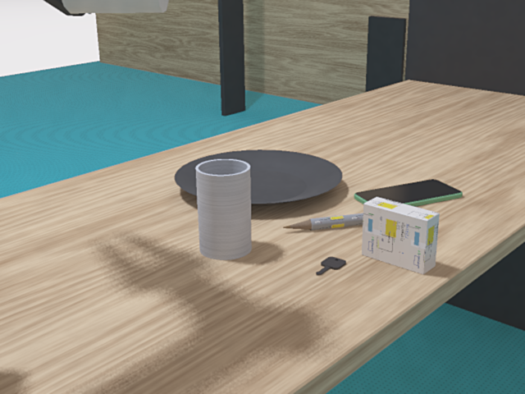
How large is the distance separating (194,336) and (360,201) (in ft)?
1.372

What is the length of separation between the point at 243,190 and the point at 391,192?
0.303 meters

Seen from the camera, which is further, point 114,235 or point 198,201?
point 114,235

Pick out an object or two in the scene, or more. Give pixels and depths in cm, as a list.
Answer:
- plate (273, 175): 114.3 cm
- phone (413, 193): 104.4 cm

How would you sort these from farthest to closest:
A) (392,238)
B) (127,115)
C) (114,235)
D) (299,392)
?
(127,115), (114,235), (392,238), (299,392)

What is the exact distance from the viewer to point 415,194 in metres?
1.037

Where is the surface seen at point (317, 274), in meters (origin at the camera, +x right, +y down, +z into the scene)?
(0.064, 0.090, 0.812)

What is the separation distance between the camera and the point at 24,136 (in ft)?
12.241

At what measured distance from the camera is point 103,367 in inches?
25.42

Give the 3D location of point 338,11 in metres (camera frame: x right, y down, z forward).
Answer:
(0.442, -1.078, 4.090)

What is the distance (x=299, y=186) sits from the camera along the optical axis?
1089mm

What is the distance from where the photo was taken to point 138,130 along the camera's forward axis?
3.815 metres

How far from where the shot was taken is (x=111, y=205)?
103.3cm

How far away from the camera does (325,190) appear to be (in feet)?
3.330

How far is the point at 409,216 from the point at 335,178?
0.280 metres

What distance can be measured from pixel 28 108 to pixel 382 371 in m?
3.307

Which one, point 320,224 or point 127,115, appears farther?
point 127,115

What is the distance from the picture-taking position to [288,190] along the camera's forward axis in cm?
107.2
